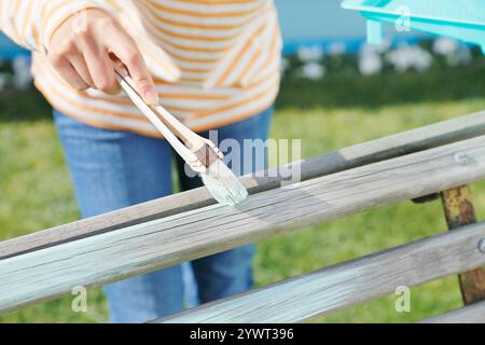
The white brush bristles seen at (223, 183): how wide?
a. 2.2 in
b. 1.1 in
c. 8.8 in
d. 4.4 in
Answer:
b
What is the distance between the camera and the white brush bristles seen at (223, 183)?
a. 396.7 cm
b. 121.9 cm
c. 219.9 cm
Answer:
b
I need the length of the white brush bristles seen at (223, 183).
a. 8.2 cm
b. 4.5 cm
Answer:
b
